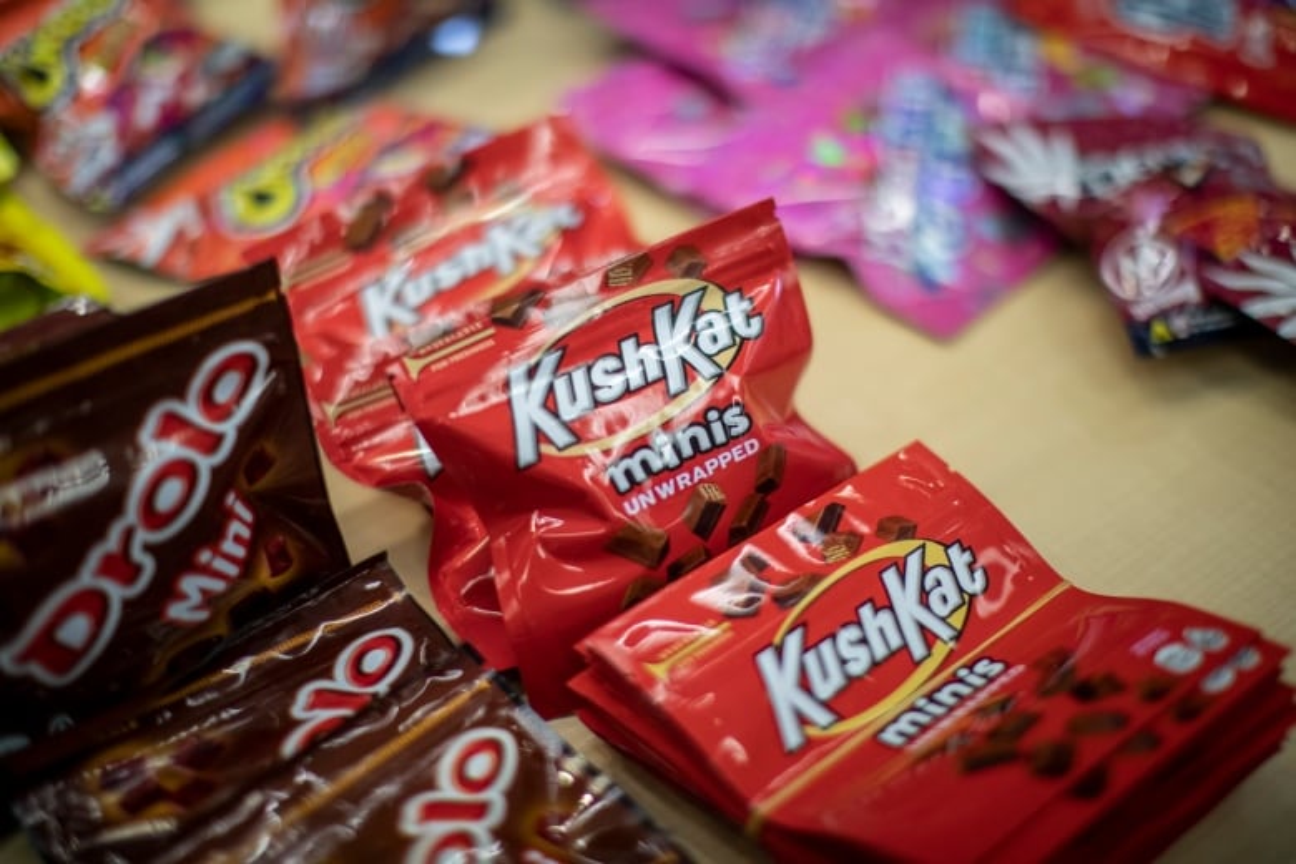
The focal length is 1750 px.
Is the kushkat minis package at pixel (x=627, y=426) small enough across to fit a 71 mm opening? True or false?
Answer:
False.
Where along the depth axis is the candy package at pixel (x=931, y=688), counting from the camera (millimeters)?
Answer:
About 380 mm.
How long is the candy package at pixel (x=931, y=688) physically (millimeters)?
Answer:
About 153 mm.
In the actual world, the kushkat minis package at pixel (x=627, y=426) is how far from the candy package at pixel (x=931, y=688) (millimeters)?
Answer:
About 92 mm.
Give me the range from the camera to the kushkat minis package at pixel (x=627, y=426). Give it in millimeters.
Answer:
About 409 mm.
